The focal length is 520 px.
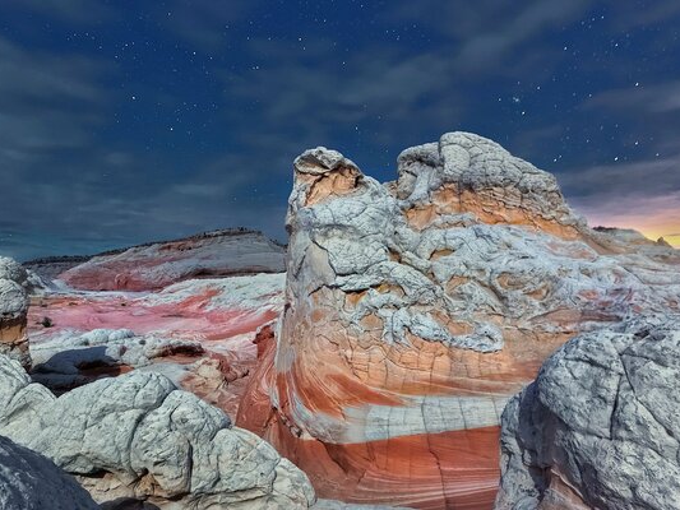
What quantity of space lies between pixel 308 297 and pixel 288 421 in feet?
4.72

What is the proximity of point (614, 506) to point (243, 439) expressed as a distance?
2928mm

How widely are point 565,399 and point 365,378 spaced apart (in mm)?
2963

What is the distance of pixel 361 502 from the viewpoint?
16.0 feet

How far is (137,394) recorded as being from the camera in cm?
419

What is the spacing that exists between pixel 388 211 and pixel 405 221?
9.5 inches

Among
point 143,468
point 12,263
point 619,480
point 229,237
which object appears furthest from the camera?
point 229,237

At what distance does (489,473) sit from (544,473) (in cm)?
191

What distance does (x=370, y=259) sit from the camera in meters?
5.89

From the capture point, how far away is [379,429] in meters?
5.21

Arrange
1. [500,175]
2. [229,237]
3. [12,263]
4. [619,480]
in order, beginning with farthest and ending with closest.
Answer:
[229,237], [12,263], [500,175], [619,480]

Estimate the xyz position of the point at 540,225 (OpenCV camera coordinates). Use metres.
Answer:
(2.37, -0.36, 6.17)

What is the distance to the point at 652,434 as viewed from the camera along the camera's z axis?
2.34 m

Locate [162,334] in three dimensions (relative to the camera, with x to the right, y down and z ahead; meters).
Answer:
(-4.90, 2.20, 14.24)

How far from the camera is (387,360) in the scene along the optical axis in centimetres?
547

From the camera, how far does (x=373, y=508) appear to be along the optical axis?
14.2 feet

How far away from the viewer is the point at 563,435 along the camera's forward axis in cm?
271

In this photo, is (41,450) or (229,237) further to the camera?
(229,237)

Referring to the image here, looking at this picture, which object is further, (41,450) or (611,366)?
(41,450)

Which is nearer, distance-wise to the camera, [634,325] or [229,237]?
[634,325]

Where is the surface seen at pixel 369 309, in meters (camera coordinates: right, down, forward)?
(0.32, 0.60, 5.70)

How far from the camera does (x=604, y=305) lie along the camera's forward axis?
5.24 metres

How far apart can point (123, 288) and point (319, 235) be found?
2845 centimetres
